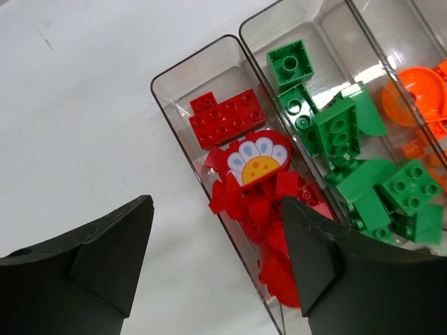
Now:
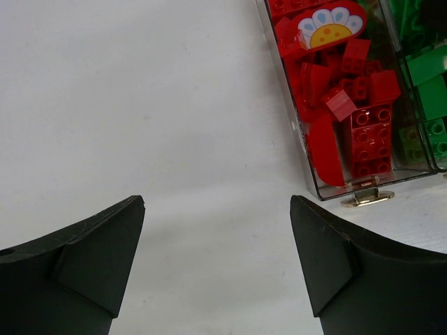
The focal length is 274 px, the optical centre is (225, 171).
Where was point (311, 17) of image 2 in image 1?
[237, 151]
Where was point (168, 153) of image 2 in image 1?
hidden
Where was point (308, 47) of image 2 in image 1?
[241, 184]
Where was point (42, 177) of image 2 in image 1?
out of view
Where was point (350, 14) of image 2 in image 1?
[274, 144]
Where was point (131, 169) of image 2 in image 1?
hidden
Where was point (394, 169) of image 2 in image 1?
hidden
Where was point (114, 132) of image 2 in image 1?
hidden
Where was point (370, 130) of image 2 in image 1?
hidden
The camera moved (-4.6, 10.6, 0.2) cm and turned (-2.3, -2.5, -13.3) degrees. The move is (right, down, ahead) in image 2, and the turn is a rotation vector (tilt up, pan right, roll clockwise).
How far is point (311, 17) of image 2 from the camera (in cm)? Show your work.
Same point in image 1: (237, 151)
Lens distortion: small
Corrected for the turn = (237, 151) rotated by (2.3, 2.5, 13.3) degrees = (255, 145)
Shift in y = 145 − 17 = 128 px
Pixels from centre = 145 − 171 = -26 px
Depth = (focal length × move down − pixels from centre × move ahead) / shift = (274 × 10.6 − (-26) × 0.2) / 128 = (2904.4 − (-5.2)) / 128 = 2909.6 / 128 = 22.7 cm
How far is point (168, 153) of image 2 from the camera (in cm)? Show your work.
Same point in image 1: hidden, so can't triangulate
Depth by eye ≈ 28.3 cm
